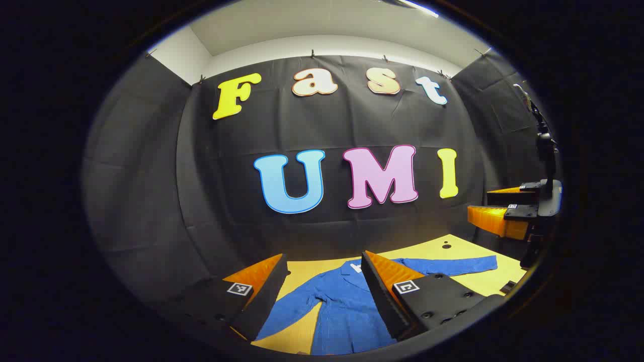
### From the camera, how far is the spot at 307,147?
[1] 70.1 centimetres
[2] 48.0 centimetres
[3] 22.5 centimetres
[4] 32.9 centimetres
[1]

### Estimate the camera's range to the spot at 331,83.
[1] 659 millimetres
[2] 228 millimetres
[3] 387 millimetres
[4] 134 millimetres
[1]

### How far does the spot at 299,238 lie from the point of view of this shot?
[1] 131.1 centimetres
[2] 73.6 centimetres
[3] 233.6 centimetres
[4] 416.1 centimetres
[2]

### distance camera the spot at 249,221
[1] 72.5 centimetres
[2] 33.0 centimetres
[1]

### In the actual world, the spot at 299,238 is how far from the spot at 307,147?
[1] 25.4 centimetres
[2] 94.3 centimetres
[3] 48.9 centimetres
[3]

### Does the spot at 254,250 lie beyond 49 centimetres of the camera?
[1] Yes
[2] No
[1]

